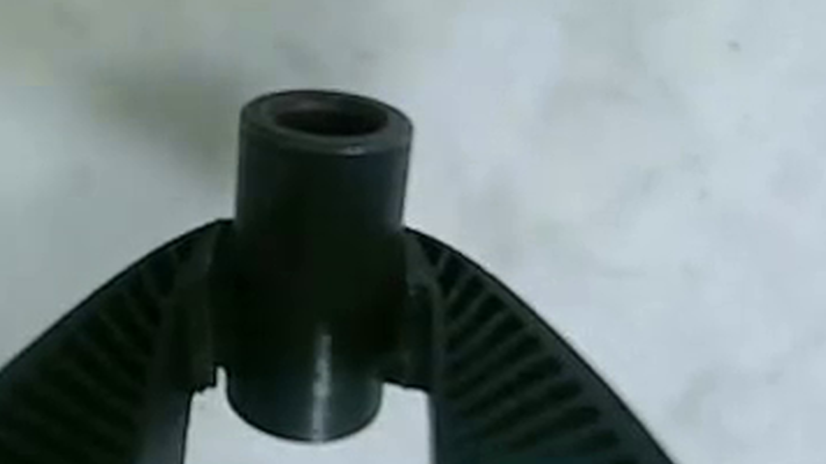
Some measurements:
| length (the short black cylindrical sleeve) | 4.2 cm |
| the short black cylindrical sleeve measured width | 2.0 cm |
